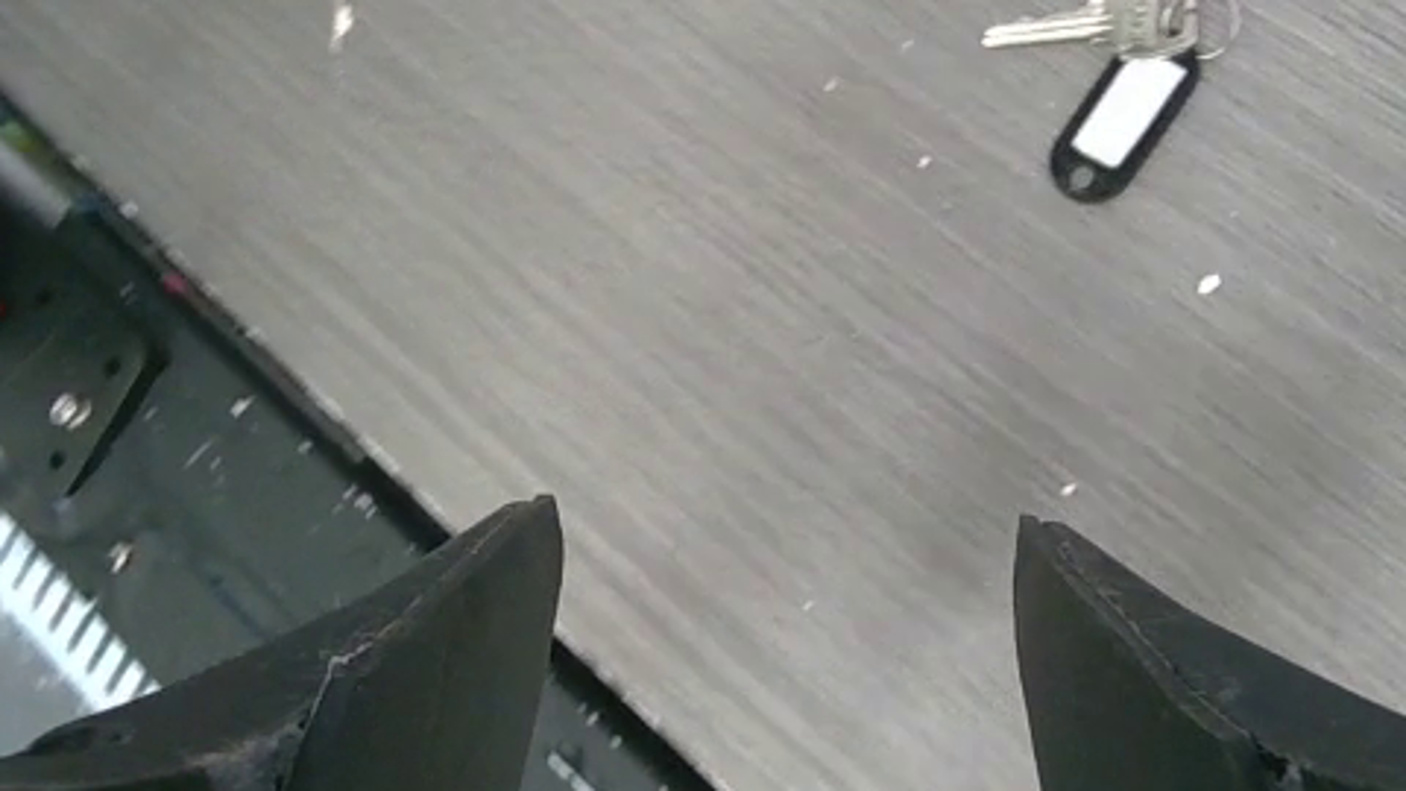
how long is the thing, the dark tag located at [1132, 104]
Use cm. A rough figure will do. ~4 cm.
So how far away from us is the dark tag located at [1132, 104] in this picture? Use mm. ~288 mm.
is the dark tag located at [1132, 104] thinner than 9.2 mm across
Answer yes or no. No.
